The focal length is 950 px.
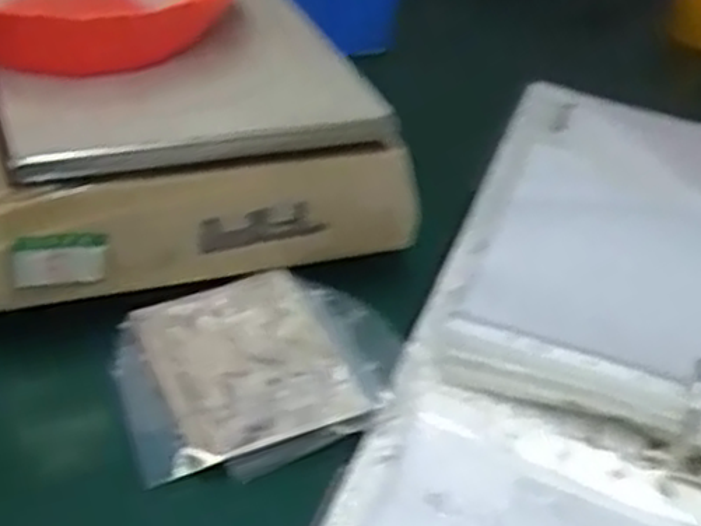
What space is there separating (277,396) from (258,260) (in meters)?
0.09

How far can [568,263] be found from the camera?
0.58m

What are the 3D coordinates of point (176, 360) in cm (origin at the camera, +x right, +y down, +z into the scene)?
(-9.1, 5.1, 49.5)

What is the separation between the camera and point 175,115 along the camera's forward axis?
474 millimetres

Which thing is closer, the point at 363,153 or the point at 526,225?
the point at 363,153

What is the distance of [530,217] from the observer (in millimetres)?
608

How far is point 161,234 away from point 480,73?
26.31 inches

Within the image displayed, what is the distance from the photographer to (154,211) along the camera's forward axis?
1.569ft

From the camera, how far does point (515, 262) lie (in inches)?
22.38

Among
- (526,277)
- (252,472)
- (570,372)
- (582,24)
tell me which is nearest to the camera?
(252,472)

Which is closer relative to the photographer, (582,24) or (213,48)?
(213,48)

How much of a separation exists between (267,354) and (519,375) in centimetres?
12.7

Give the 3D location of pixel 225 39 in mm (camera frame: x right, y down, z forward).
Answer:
(-72, -129, 541)

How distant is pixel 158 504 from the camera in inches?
23.47

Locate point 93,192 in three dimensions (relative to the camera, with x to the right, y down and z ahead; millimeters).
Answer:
(-127, -35, 457)

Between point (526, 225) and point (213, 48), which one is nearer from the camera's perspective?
point (213, 48)

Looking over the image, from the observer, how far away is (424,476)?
1.499 feet

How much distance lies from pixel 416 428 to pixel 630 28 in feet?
2.36

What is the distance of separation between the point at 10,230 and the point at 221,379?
130 mm

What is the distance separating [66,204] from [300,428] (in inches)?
6.21

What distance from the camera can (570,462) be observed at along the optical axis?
0.47 m

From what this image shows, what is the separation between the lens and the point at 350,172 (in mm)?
519

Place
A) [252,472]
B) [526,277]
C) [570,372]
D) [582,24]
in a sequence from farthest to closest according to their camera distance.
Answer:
[582,24]
[526,277]
[570,372]
[252,472]
